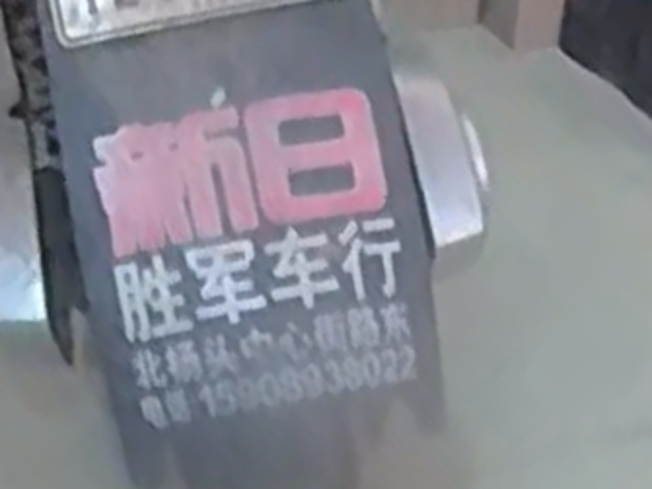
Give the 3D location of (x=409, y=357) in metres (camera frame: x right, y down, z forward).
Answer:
(0.052, 0.070, 0.873)

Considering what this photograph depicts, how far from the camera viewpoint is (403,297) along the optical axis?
0.869 metres

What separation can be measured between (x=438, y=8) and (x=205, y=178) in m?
1.224

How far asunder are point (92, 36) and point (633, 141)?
107.2 cm

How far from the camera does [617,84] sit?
1907 mm

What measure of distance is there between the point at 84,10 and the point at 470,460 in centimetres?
60.0

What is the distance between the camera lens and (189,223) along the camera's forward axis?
0.853m

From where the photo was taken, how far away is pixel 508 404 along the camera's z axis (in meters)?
1.338

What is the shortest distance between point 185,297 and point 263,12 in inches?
6.91

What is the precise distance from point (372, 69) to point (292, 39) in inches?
2.11

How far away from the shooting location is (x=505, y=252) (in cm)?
147.4

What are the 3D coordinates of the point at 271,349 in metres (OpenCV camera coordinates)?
(-0.032, 0.063, 0.839)

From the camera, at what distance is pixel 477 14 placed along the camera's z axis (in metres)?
2.031

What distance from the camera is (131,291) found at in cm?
85.0

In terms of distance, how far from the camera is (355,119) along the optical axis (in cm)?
87.3

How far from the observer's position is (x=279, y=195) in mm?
858

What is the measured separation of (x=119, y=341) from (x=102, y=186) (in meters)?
0.095

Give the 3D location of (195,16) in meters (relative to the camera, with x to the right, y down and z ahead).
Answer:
(-0.078, -0.135, 0.854)
